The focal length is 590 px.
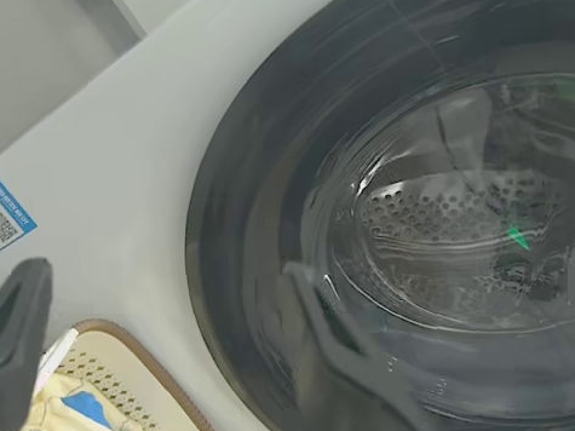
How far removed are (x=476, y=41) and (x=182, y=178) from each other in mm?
238

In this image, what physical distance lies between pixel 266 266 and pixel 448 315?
20.7 centimetres

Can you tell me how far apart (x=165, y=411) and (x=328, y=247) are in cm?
25.2

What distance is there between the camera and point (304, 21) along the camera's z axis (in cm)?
40.7

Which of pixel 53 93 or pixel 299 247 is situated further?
pixel 53 93

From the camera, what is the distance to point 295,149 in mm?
453

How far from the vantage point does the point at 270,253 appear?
49.5 centimetres

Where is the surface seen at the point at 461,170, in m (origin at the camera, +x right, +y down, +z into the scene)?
(0.141, -0.037, 0.530)

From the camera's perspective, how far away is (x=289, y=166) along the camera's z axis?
0.461 metres

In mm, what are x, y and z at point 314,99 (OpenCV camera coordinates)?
(17, -82, 432)

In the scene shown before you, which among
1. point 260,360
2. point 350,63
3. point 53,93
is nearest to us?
point 350,63

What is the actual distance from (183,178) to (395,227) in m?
0.200

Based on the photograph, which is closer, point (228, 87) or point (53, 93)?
point (228, 87)

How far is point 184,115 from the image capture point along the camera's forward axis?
47.1 cm

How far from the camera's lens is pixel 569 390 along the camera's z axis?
1.873 ft

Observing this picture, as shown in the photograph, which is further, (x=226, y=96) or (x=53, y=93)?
(x=53, y=93)

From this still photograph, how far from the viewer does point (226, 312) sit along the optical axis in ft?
1.698

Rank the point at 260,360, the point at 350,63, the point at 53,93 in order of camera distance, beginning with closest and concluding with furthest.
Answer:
the point at 350,63
the point at 260,360
the point at 53,93

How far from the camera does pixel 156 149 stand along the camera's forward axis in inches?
19.14

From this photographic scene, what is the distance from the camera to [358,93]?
436 millimetres

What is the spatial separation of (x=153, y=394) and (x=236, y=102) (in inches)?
13.26

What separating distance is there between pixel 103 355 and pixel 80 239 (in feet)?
0.422

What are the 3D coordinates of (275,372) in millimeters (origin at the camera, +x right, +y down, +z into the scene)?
(-12, 141, 537)
